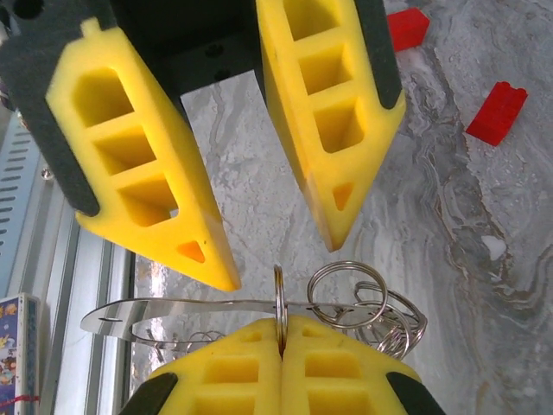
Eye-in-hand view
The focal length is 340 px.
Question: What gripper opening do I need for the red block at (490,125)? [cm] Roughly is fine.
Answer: ~3cm

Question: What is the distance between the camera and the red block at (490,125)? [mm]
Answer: ~312mm

